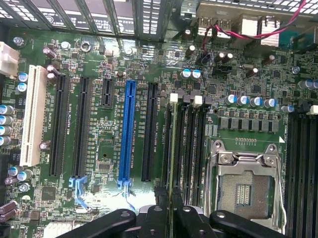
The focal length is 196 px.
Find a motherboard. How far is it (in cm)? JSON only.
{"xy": [99, 164], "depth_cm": 18.1}
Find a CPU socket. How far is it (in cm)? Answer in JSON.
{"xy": [246, 188], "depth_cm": 19.0}
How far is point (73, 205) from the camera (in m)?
0.178
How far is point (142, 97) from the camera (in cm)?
18.7
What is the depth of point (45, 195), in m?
0.176
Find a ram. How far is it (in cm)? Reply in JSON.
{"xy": [172, 149], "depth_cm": 17.6}
